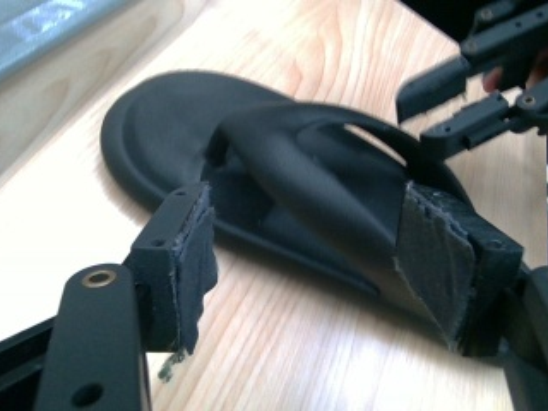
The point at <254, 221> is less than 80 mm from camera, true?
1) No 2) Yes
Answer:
1
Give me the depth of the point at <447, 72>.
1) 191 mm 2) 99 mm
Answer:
1
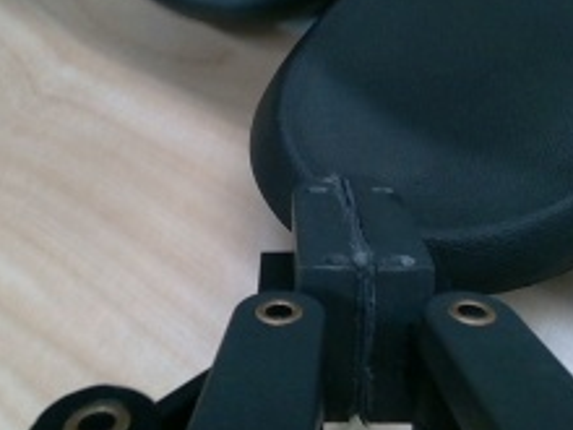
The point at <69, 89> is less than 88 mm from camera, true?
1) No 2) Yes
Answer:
1
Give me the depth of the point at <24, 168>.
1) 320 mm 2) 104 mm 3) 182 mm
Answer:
3
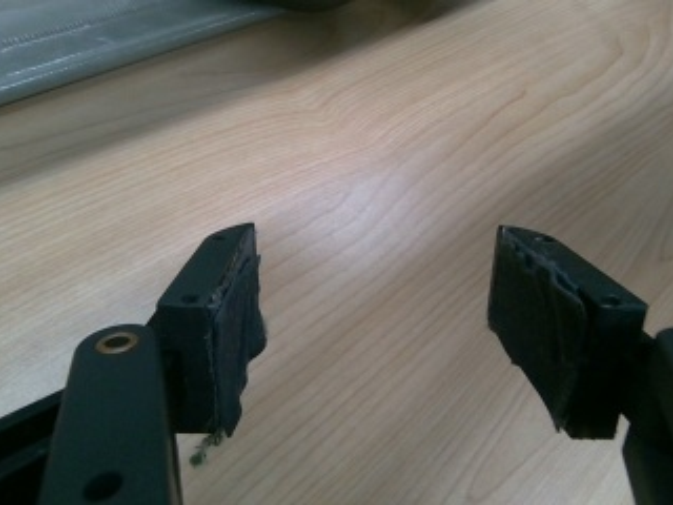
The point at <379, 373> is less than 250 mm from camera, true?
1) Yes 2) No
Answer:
1
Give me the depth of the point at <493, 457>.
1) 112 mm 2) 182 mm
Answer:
2
